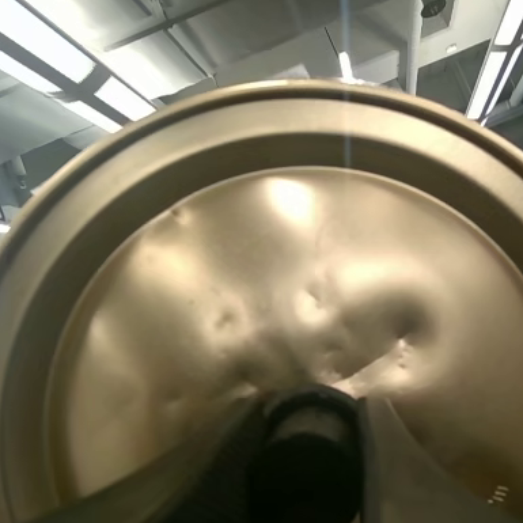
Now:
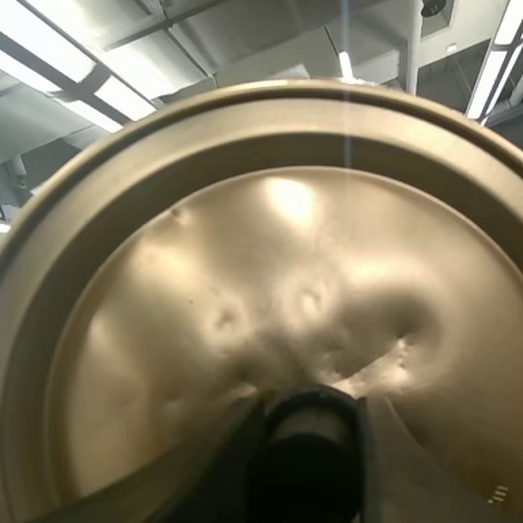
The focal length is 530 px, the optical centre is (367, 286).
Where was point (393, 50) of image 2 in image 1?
[393, 51]
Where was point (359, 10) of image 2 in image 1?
[359, 10]
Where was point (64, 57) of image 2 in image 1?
[64, 58]
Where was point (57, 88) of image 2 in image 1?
[57, 89]
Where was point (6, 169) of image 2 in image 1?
[5, 169]
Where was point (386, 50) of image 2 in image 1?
[386, 51]
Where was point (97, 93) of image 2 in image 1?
[97, 93]
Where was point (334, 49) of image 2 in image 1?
[334, 50]
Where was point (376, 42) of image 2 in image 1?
[376, 43]
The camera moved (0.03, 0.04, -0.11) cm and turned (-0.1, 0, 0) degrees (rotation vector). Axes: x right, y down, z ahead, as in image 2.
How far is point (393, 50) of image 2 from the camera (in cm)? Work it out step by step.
In image 1: (393, 51)
Lens distortion: small
Corrected for the turn = (393, 51) rotated by (0.1, 0, 0) degrees = (393, 50)
Shift in x = 393 - 393 = 0 px, too small to triangulate
Depth ~ 325.2 cm
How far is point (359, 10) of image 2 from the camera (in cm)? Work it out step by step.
In image 1: (359, 10)
Lens distortion: small
Corrected for the turn = (359, 10) rotated by (0.1, 0, 0) degrees = (359, 9)
Shift in y = 9 - 10 = -1 px, too small to triangulate
Depth ~ 280.8 cm
